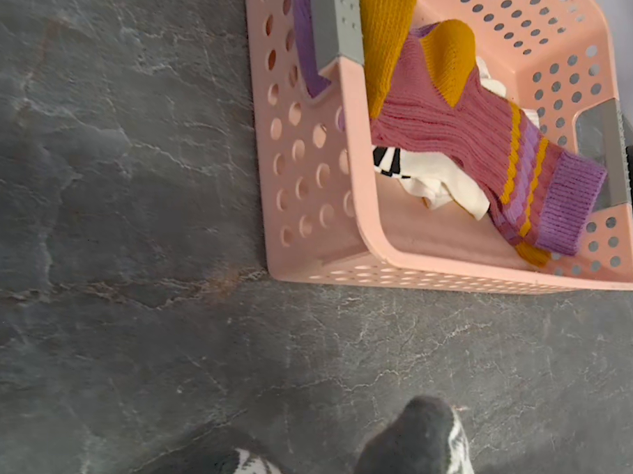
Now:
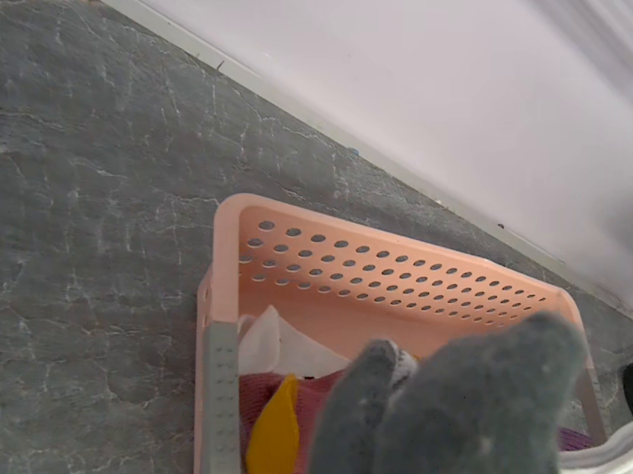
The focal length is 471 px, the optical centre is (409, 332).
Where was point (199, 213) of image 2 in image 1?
out of view
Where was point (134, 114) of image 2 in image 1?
out of view
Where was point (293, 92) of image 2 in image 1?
out of view
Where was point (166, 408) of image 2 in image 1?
out of view
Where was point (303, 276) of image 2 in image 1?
out of view
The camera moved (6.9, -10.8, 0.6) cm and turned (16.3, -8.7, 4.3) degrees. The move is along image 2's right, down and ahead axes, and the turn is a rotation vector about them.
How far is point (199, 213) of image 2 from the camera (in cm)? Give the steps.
Match in image 1: out of view, so can't triangulate
Depth by eye ≈ 30.2 cm
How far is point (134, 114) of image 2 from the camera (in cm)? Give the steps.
Match in image 1: out of view, so can't triangulate
Depth by eye ≈ 29.8 cm
